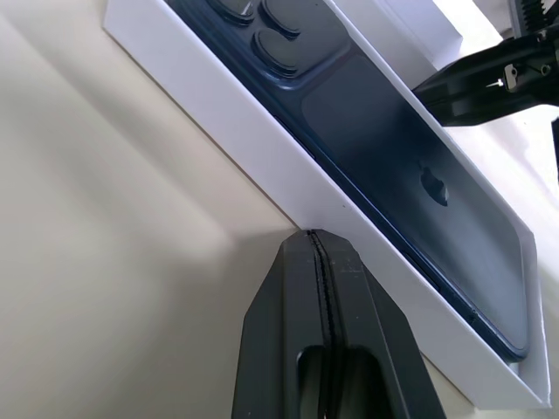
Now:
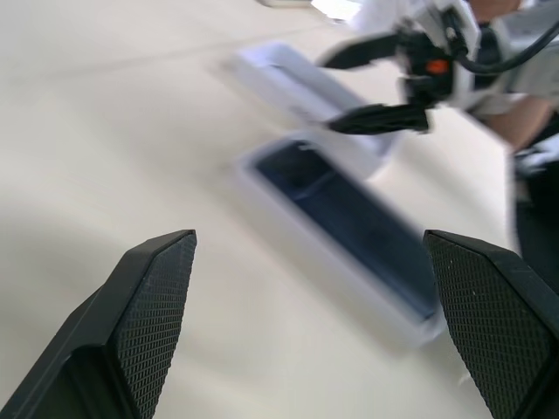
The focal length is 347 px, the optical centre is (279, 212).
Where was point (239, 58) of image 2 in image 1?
out of view
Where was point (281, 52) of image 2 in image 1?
out of view
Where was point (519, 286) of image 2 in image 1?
on the gripper
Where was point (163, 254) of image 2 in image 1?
on the gripper
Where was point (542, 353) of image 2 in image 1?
on the gripper
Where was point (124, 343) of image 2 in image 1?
on the gripper
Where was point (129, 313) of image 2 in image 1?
on the gripper
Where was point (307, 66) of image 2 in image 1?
out of view
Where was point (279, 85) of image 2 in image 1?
out of view
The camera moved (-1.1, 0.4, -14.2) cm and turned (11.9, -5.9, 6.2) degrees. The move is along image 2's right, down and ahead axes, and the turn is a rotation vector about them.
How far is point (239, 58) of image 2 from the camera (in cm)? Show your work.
In image 1: out of view, so can't triangulate
Estimated depth ≈ 35.5 cm
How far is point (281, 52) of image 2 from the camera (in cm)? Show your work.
In image 1: out of view, so can't triangulate
Estimated depth ≈ 39.9 cm
